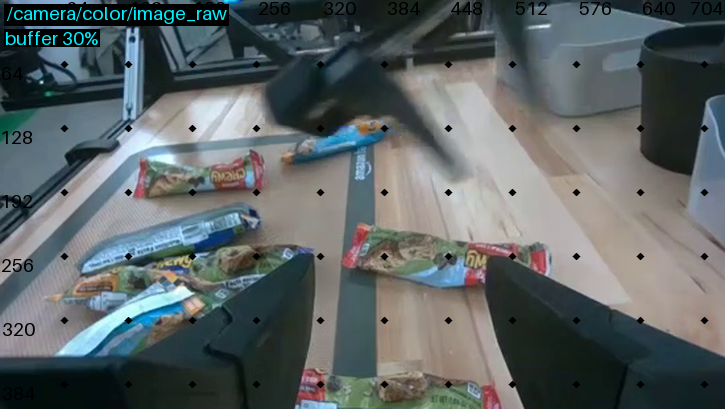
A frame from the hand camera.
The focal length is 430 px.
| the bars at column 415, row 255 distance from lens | 29.2 cm |
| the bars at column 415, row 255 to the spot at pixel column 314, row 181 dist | 16.4 cm |
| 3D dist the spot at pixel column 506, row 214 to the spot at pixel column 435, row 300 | 11.1 cm |
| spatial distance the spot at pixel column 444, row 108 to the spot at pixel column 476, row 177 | 17.6 cm |
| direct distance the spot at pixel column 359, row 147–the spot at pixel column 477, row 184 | 14.3 cm |
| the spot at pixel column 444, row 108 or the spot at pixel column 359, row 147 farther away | the spot at pixel column 444, row 108 |
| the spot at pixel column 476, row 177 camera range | 40.1 cm |
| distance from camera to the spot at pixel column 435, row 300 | 28.0 cm |
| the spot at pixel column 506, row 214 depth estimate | 34.8 cm |
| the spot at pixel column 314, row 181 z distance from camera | 42.1 cm |
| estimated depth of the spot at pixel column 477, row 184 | 38.9 cm |
